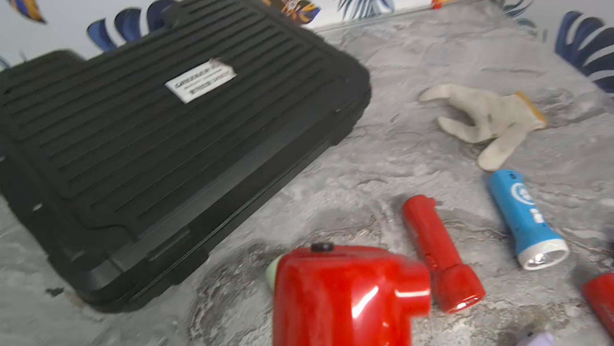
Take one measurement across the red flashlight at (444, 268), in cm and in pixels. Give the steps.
True span: about 12.1 cm
Endpoints: (407, 200), (466, 307)
Span in the image = sqrt((466 - 407)^2 + (307 - 200)^2) = 122 px
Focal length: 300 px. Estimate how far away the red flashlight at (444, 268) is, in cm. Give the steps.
Depth = focal length * true span / span in the image = 300 * 12.1 / 122 = 29.8 cm
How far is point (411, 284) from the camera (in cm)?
7.1
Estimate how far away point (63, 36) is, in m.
0.41
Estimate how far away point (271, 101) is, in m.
0.32
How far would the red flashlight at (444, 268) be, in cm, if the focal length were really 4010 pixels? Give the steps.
Depth = focal length * true span / span in the image = 4010 * 12.1 / 122 = 397.7 cm
